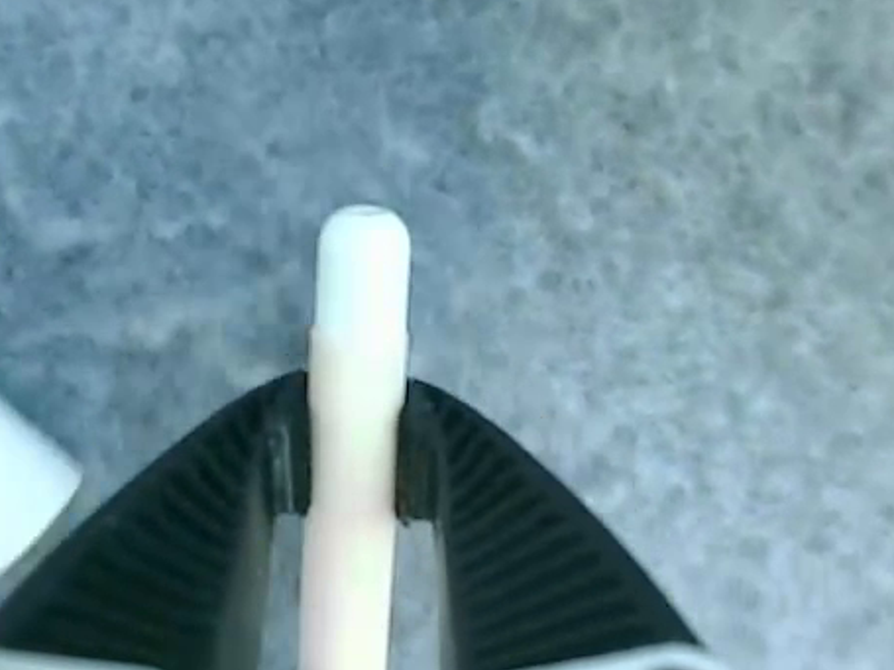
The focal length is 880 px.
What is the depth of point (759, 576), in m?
0.144
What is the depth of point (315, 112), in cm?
13.1
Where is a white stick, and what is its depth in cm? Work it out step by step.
Location: (360, 319)
Opposite edges: (312, 452), (396, 455)
Size in the image = √((396 − 312)² + (455 − 452)²) = 84 px
Actual size ≈ 1.2 cm
Depth = focal length × actual size / size in the image = 880 × 1.2 / 84 = 12.6 cm
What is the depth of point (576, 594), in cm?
8.8
